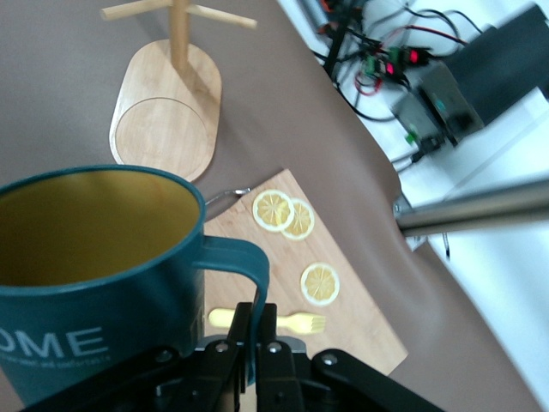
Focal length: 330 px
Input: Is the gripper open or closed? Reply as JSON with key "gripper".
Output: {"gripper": "closed"}
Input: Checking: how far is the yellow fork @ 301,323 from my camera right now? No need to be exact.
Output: approx. 17 inches
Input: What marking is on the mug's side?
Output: pale lettering, "OME" visible
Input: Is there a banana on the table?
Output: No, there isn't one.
